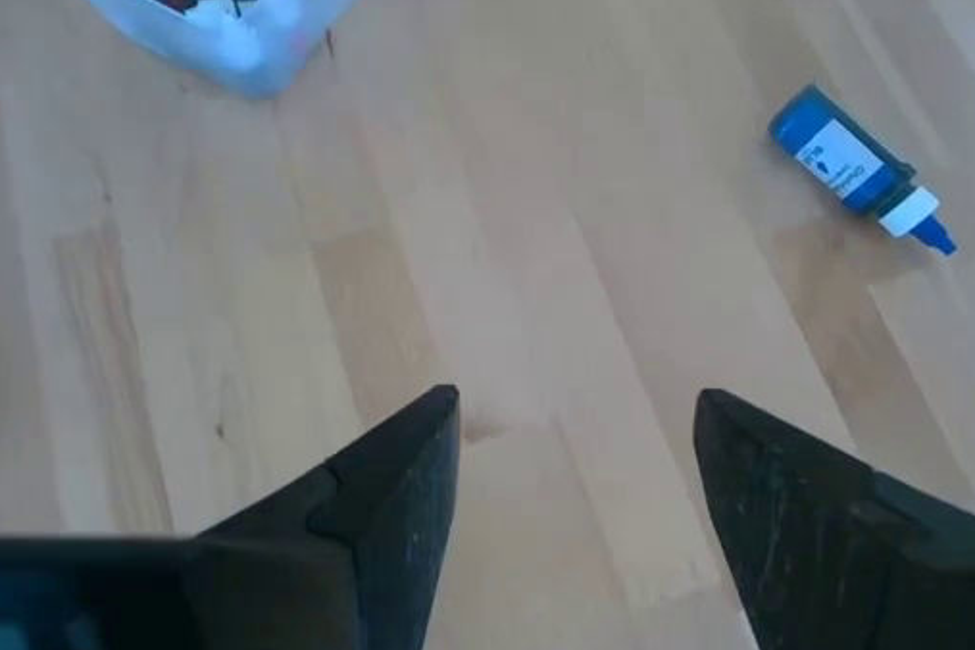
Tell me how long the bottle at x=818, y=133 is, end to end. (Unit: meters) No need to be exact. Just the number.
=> 0.12
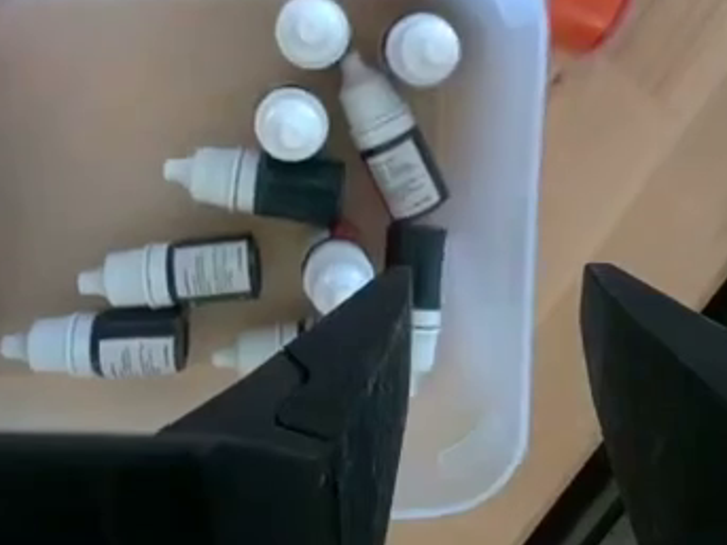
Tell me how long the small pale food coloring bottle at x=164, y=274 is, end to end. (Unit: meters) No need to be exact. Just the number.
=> 0.05
